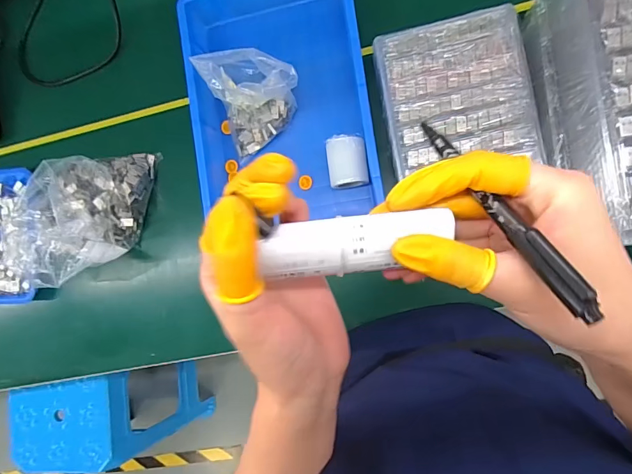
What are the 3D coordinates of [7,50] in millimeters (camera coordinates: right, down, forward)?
(-511, -310, 666)

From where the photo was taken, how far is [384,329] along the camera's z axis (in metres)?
0.464

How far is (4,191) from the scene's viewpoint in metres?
0.669

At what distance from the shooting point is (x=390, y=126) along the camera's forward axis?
50.1 cm

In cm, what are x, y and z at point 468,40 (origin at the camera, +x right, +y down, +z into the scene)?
(18.2, -23.4, 47.7)

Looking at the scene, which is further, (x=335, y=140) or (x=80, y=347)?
(x=80, y=347)

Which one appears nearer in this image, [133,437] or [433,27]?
[433,27]

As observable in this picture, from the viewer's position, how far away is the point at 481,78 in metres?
0.475

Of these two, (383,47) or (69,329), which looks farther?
(69,329)

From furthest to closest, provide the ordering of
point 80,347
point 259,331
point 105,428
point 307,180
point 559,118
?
point 105,428 → point 80,347 → point 307,180 → point 559,118 → point 259,331

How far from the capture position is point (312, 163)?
587 millimetres

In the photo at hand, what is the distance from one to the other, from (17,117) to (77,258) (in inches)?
11.40

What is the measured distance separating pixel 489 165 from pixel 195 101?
0.479 m

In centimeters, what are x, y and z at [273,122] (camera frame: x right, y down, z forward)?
(-6.1, -16.3, 57.4)

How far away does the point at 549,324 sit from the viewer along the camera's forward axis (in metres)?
0.177

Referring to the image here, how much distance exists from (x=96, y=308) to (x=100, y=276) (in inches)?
2.17

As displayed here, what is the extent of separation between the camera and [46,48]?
2.192 ft

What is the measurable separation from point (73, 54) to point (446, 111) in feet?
2.040

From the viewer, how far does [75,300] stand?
0.670 m

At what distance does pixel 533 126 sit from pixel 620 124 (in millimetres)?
95

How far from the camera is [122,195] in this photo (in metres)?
0.592

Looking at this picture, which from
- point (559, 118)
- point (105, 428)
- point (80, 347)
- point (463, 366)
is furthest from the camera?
point (105, 428)

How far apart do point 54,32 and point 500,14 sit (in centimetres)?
68.1
